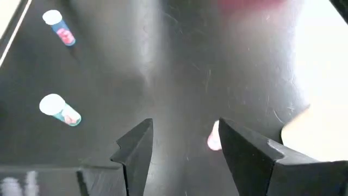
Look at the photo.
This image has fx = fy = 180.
fingertips → the pinkish bottle seen at (214, 138) = 13.1cm
